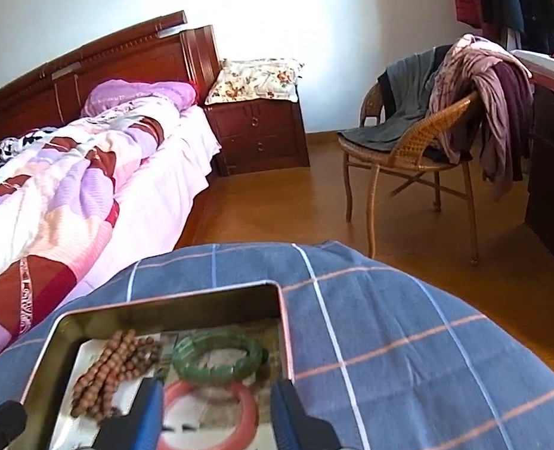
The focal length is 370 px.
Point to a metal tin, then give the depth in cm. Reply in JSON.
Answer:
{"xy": [43, 368], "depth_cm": 23.3}

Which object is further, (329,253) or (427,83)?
(427,83)

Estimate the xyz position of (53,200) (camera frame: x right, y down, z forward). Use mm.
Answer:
(-533, -81, 770)

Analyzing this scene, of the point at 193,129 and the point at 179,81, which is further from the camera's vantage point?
the point at 179,81

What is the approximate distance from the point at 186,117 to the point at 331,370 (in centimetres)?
177.3

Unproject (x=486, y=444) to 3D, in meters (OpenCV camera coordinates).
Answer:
(0.140, 0.125, 0.172)

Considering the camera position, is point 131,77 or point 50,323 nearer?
point 50,323

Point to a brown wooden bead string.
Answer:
(112,371)

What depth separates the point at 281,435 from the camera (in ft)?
0.30

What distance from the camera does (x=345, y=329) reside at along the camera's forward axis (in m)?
0.28

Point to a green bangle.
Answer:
(219, 356)

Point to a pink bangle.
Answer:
(207, 424)

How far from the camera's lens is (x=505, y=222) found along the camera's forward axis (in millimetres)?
1422

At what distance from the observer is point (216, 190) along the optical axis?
206.6 cm

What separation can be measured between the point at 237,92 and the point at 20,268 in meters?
1.62

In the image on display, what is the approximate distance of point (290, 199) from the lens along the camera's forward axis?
184.2 centimetres

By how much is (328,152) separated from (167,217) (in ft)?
4.45

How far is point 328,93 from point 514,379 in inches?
91.78

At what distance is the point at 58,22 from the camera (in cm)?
197.6

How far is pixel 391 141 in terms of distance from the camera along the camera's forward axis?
1.18 meters

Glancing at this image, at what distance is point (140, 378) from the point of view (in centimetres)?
26.3
